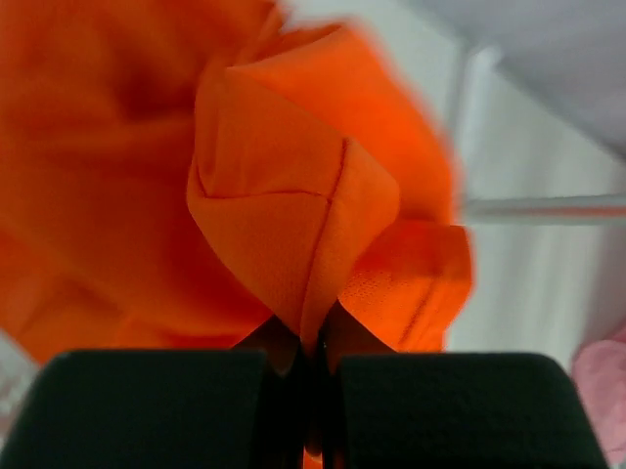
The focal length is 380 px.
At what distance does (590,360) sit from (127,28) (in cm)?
65.6

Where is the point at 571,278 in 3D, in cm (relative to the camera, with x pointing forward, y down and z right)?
(53.5, 5.8, 36.1)

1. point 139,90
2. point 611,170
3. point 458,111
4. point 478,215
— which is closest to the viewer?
point 139,90

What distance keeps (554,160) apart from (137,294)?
0.542 m

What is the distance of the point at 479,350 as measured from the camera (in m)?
0.449

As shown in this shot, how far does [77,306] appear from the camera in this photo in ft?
0.592

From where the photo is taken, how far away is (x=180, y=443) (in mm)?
29

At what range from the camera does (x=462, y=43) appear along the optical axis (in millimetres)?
428

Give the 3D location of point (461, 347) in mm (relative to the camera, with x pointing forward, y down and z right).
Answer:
(434, 125, 165)

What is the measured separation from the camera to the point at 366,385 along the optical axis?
0.032 meters

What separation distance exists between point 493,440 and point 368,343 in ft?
0.175

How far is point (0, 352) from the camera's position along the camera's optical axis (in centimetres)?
22.6

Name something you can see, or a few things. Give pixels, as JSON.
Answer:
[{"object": "orange cloth", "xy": [293, 225]}]

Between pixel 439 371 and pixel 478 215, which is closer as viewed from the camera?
pixel 439 371

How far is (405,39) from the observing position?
391mm

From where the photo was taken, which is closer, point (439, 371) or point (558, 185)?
point (439, 371)

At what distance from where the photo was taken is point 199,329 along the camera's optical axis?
0.171m

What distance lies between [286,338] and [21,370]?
232 millimetres
